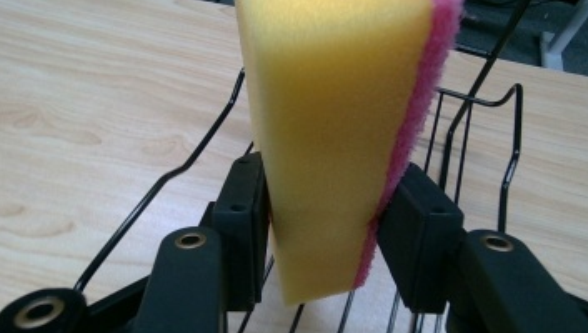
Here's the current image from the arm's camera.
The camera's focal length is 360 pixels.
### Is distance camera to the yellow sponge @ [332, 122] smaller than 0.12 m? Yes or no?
yes

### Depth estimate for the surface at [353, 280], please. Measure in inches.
Around 4.3 in.

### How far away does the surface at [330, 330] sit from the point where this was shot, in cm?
16.9 cm from the camera.

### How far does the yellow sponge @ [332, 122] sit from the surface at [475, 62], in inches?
Around 11.4 in.

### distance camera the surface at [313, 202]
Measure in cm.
It's about 7.6 cm away.

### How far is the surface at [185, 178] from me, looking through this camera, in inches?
The camera is 8.6 in from the surface at [185, 178].

